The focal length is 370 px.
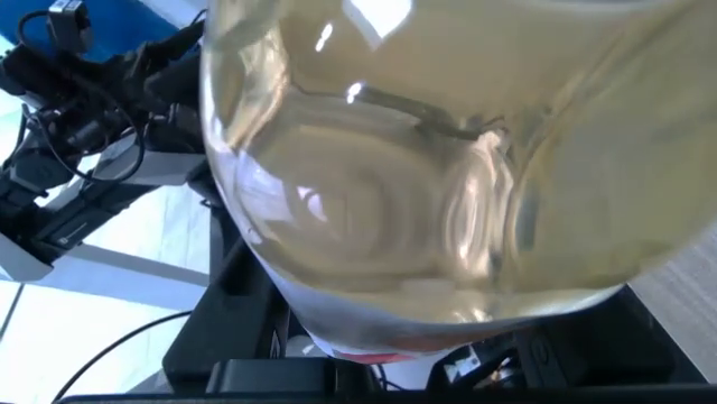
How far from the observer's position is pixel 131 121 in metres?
0.415

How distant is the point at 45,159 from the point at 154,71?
16.4 cm

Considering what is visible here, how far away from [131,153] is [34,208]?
0.565ft

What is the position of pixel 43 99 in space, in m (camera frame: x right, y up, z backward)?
(-0.334, 0.109, -0.386)

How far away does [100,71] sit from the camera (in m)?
0.405

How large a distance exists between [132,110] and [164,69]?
0.061 metres

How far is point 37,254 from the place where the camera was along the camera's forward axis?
19.78 inches

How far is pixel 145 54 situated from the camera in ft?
1.353

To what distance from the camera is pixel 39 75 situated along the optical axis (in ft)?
1.232

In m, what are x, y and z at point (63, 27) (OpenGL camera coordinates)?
(-0.299, 0.177, -0.370)

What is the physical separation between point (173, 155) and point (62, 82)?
131 millimetres

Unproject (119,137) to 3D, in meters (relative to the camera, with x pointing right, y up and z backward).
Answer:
(-0.285, 0.077, -0.436)

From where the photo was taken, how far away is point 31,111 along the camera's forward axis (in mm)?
400

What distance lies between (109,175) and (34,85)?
0.119 m

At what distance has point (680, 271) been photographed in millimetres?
252

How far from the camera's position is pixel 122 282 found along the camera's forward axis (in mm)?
1548

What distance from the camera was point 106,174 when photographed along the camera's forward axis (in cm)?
45.2

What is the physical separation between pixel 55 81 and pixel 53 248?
0.814ft
